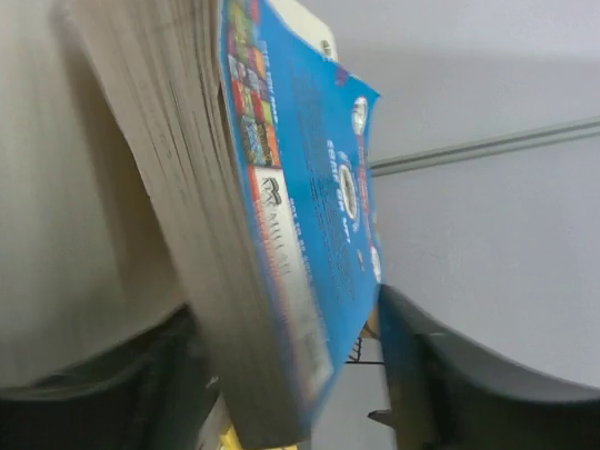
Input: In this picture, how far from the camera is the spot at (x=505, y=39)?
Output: 23.8 in
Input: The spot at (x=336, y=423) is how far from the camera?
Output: 37.0 in
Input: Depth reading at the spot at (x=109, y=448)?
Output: 2.5 in
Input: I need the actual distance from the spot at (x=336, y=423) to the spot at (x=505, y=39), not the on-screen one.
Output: 31.4 in
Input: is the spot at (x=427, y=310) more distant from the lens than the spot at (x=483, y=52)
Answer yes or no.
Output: Yes
